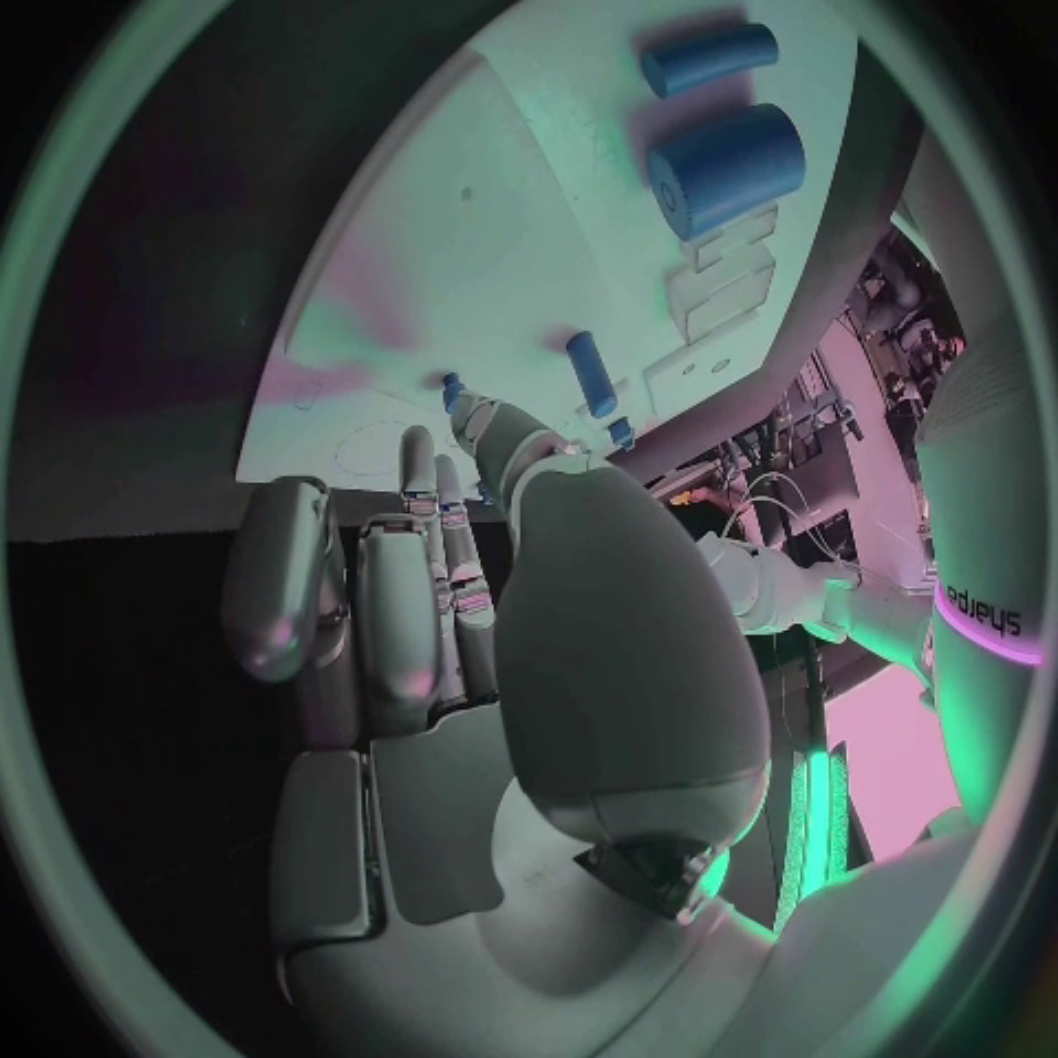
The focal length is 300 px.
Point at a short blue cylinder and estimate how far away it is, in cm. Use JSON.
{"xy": [600, 397], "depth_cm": 14.4}
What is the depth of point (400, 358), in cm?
13.4
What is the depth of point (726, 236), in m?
0.10
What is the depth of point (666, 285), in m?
0.14
